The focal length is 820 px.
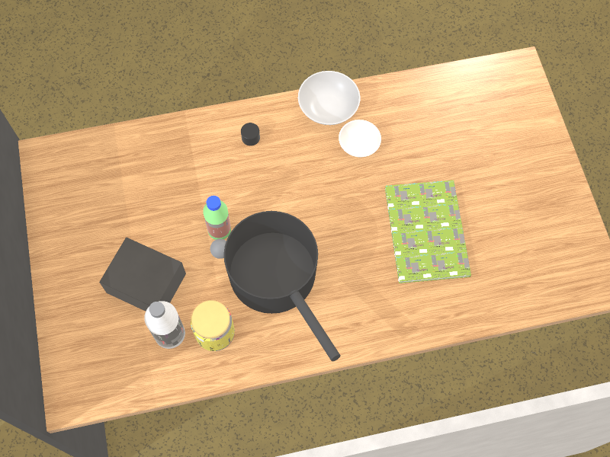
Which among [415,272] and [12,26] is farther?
[12,26]

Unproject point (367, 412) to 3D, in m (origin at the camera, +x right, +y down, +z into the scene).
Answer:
(0.178, 0.527, 2.357)

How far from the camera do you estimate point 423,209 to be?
1898 mm

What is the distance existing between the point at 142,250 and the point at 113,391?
0.31 metres

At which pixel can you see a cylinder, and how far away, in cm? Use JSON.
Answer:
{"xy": [250, 134], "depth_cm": 194.3}

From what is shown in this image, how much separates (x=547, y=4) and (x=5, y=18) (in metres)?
1.90

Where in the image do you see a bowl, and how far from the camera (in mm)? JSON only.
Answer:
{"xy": [329, 97], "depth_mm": 2021}

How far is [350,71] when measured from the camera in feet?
9.18

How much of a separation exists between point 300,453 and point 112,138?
3.592 feet

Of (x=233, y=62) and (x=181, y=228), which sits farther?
(x=233, y=62)

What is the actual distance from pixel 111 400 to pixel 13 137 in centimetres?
66.7

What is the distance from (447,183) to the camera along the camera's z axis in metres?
1.93

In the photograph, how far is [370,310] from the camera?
5.963 ft

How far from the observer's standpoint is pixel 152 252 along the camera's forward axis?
178.2 cm

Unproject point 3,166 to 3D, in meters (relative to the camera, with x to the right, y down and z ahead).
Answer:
(-0.654, -0.135, 1.785)

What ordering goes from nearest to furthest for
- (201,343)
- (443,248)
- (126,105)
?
(201,343), (443,248), (126,105)

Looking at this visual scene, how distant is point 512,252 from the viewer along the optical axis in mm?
1874

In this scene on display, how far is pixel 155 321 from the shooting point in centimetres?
164.2

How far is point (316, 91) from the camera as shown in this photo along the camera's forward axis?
2.02 meters
